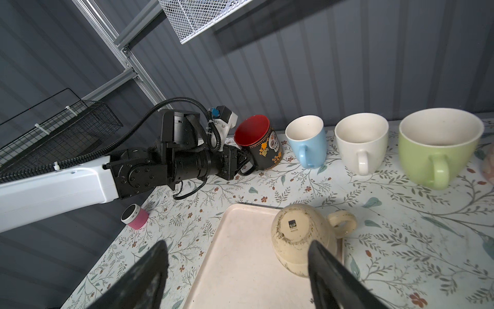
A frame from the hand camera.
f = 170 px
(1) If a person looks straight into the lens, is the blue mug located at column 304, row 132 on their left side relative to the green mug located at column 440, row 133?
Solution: No.
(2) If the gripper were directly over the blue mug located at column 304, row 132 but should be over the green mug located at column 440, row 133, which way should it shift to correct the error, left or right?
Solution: Right.
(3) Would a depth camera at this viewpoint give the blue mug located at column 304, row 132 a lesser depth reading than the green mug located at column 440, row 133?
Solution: No.
